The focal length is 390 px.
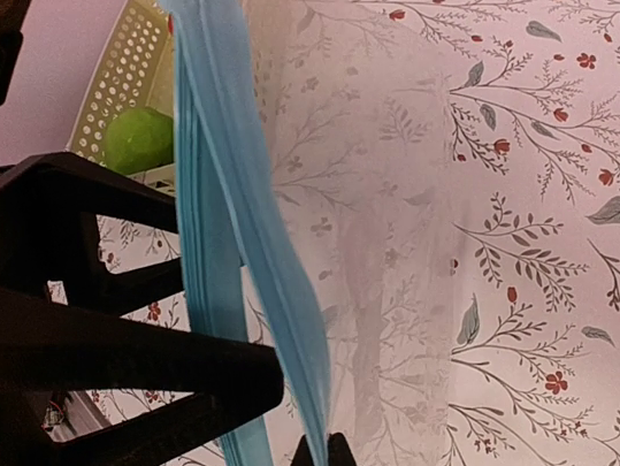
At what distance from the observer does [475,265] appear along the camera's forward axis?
0.23 metres

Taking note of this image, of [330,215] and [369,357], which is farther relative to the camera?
[330,215]

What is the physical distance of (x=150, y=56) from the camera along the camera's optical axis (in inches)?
17.27

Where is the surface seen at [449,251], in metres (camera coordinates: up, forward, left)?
(-0.012, 0.243, -0.090)

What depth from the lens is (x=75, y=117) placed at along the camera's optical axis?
21.72 inches

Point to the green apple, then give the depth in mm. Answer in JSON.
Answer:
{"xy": [138, 138], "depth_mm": 310}

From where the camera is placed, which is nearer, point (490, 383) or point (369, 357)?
point (490, 383)

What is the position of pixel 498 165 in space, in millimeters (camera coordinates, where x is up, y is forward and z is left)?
(47, 244, -128)

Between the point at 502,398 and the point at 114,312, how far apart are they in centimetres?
21.4

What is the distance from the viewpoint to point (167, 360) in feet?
0.21

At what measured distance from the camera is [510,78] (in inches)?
10.06

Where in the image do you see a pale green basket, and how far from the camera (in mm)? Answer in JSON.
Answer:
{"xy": [121, 52], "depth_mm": 400}

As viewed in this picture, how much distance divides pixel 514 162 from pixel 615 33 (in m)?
0.16

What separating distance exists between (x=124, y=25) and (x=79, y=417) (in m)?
0.46

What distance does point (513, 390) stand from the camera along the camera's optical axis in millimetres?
201

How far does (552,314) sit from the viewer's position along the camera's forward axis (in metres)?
0.20

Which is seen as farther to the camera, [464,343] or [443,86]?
[443,86]

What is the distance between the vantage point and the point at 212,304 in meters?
0.08

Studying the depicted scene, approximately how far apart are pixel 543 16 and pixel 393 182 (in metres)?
0.20
